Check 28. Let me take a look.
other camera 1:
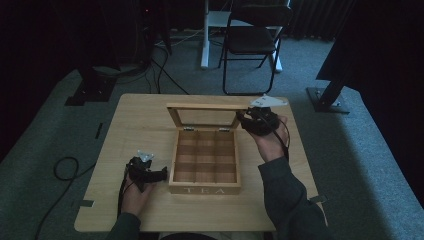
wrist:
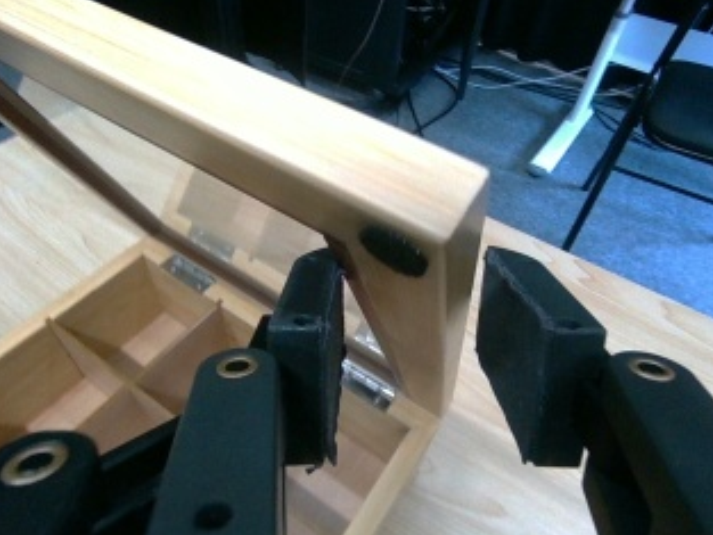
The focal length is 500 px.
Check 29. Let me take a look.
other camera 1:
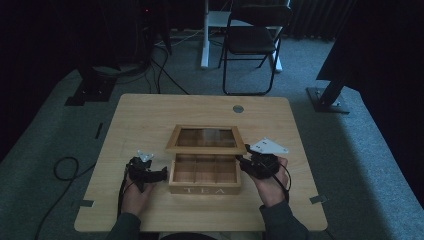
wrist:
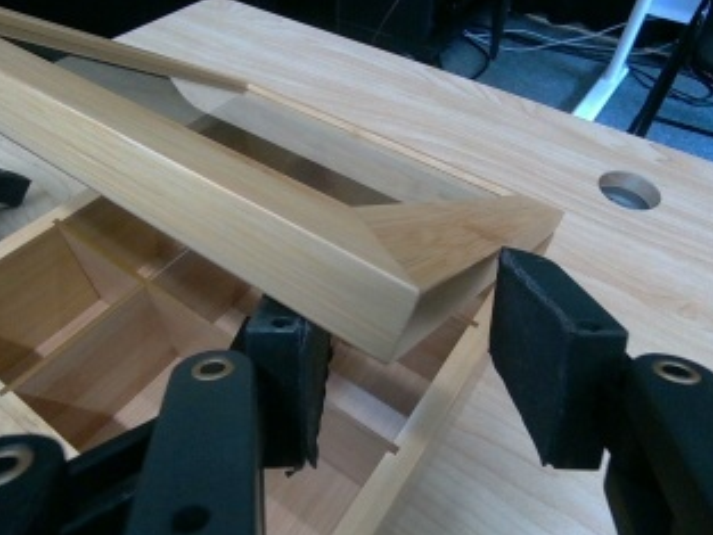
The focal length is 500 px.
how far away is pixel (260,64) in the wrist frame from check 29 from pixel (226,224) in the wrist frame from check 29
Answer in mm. about 479mm
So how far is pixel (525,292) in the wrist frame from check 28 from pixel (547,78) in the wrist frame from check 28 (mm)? about 1968mm
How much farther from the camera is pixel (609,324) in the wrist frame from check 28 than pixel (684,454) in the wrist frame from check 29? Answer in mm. 353mm
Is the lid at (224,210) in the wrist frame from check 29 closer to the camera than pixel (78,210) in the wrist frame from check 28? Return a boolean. true
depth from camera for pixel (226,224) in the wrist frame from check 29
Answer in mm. about 94mm
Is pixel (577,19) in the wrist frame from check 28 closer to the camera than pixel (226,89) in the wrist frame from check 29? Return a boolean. false
